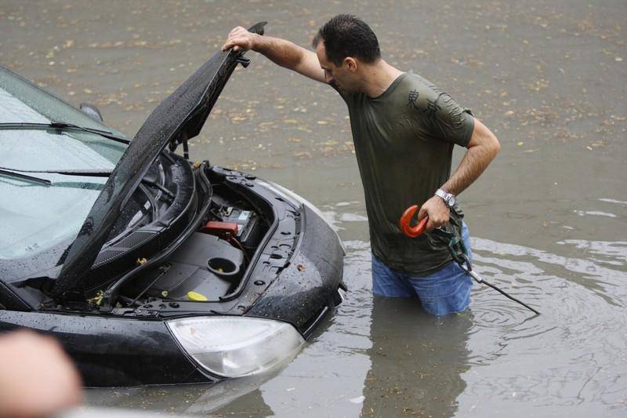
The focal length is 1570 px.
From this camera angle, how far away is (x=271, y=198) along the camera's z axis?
10008mm

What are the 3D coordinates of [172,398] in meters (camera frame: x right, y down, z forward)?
(-0.69, 0.92, 7.61)

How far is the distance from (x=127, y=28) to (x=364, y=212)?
9.34 m

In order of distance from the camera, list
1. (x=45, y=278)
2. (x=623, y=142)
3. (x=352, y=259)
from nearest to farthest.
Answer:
(x=45, y=278) < (x=352, y=259) < (x=623, y=142)

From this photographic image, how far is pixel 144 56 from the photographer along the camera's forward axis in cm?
1903

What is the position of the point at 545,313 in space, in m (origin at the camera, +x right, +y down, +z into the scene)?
(1.38, 0.62, 9.36)

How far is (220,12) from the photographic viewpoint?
2166 cm

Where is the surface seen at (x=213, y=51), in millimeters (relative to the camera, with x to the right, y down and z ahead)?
(-1213, -1913, 19062)

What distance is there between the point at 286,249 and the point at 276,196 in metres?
1.22

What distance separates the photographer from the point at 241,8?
72.0 ft

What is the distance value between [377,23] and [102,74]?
13.6 ft

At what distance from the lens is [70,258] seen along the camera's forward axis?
7309 mm

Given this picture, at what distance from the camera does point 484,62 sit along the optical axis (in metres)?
17.8

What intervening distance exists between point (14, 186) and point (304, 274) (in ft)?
5.41

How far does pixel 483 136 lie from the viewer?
7.65 metres

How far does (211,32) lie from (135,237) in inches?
491

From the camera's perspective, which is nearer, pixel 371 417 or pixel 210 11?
pixel 371 417

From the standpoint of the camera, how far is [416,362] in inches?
331

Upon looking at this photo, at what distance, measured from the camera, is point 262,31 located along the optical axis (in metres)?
9.45

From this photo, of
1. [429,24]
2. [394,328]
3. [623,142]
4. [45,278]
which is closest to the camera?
[45,278]

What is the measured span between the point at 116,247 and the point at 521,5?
14369mm

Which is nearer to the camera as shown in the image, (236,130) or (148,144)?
(148,144)

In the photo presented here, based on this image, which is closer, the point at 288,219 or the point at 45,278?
the point at 45,278
